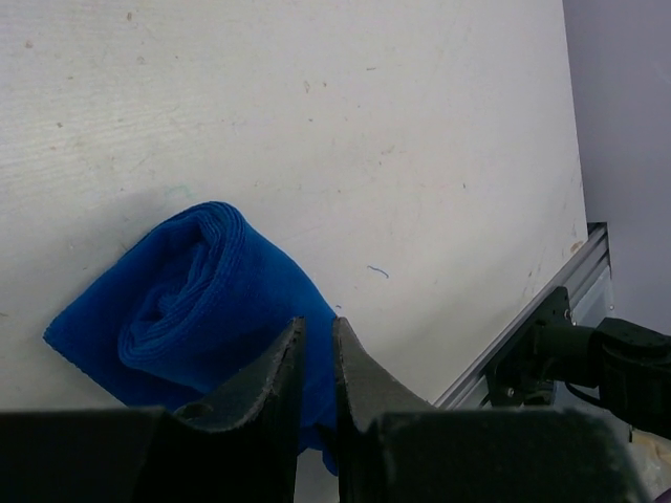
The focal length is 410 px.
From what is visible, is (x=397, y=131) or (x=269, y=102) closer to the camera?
(x=269, y=102)

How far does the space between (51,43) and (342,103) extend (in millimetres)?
160

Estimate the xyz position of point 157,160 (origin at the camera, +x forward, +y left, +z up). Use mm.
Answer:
(193, 88, 45)

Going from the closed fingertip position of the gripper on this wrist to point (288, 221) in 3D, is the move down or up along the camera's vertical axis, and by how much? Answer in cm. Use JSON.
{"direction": "up", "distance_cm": 4.4}

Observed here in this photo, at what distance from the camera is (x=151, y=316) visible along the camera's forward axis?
0.523 feet

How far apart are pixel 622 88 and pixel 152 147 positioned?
62.2cm

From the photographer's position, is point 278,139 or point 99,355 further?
point 278,139

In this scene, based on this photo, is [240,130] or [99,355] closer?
[99,355]

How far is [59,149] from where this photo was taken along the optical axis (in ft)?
0.548

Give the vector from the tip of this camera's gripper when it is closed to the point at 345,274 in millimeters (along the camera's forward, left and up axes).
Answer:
(128, -10, 12)

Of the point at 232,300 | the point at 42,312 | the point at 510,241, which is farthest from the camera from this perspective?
the point at 510,241

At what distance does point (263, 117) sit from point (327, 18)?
0.088 m

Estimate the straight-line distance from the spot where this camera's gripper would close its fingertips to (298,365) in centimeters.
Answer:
3.5

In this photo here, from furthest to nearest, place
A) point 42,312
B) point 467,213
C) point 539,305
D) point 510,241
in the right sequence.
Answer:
point 539,305 → point 510,241 → point 467,213 → point 42,312

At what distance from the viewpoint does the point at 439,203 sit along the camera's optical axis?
1.139ft

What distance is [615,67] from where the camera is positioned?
550 mm

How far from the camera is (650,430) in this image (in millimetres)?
350

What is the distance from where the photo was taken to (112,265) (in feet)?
0.595

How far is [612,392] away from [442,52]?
344 millimetres

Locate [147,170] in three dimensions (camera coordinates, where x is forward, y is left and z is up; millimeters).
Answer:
(190, 91, 40)

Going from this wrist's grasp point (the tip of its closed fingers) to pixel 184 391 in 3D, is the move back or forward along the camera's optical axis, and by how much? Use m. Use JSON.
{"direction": "forward", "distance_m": 0.039}

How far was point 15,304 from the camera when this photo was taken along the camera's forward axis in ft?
0.521

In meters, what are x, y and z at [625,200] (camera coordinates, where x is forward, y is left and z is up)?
(0.606, -0.424, 0.081)

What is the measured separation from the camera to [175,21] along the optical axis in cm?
19.7

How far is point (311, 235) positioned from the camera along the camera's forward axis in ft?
0.841

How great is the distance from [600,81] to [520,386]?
1.457 feet
